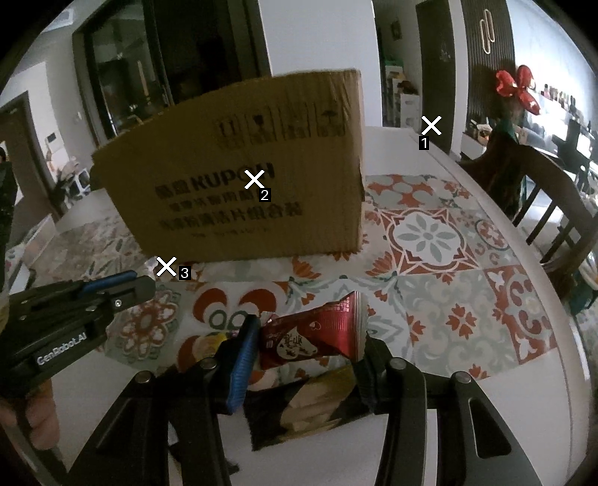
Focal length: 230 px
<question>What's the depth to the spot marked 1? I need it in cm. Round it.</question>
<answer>~236 cm.</answer>
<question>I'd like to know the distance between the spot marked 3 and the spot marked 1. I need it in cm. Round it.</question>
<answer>~334 cm.</answer>
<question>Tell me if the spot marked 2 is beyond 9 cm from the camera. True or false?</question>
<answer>True.</answer>
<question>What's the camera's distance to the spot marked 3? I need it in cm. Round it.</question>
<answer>~23 cm.</answer>
